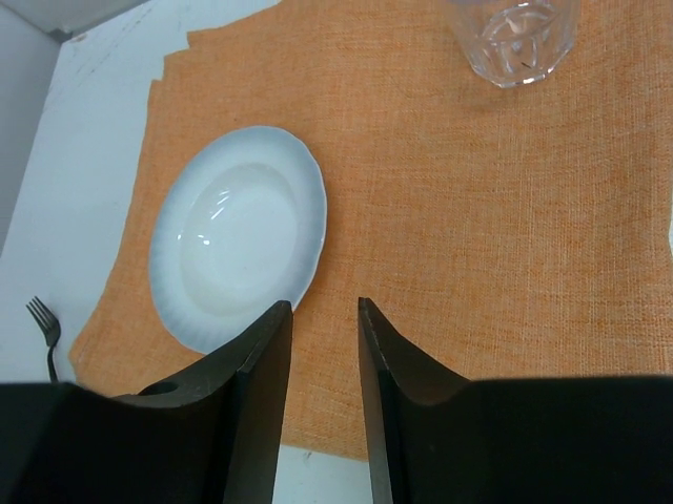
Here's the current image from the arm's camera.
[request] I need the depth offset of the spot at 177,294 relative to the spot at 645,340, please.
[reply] About 14.8 centimetres.
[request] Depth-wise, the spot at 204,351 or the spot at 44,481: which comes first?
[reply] The spot at 44,481.
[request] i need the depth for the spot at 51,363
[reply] About 45.7 centimetres.
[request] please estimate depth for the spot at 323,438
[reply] About 27.9 centimetres.
